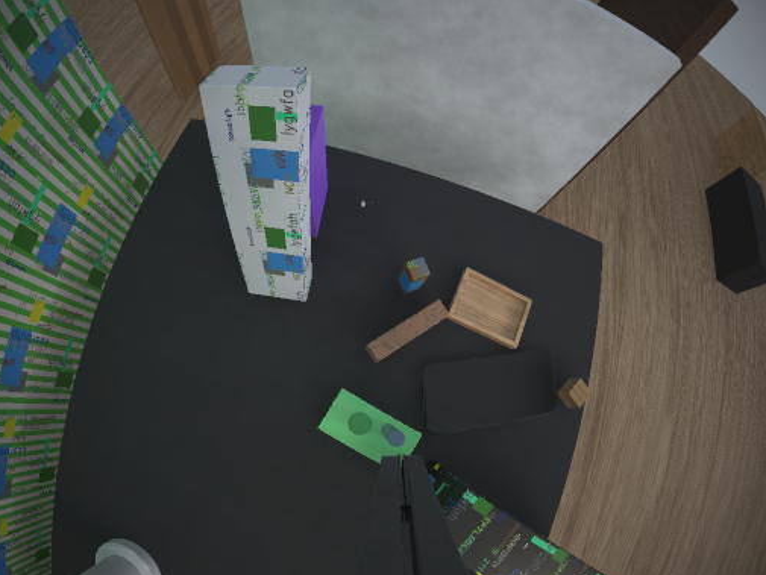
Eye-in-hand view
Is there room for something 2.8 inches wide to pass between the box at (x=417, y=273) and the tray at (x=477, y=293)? no
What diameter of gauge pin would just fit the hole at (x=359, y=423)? 0.9 inches
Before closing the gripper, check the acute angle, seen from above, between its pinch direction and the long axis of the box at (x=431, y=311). 33°
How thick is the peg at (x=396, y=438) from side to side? 0.6 inches
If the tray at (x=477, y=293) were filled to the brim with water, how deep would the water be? 0.3 inches
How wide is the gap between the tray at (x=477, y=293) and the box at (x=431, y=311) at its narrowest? 0.2 inches
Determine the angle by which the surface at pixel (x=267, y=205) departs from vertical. 18°
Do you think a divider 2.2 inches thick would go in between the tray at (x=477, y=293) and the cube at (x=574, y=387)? yes
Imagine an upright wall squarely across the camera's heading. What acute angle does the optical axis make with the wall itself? 17°
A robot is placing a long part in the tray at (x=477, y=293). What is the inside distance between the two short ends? 3.0 inches
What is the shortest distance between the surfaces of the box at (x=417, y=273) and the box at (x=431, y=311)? 0.9 inches
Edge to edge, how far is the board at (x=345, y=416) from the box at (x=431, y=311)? 1.5 inches
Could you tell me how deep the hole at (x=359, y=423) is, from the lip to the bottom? 0.4 inches
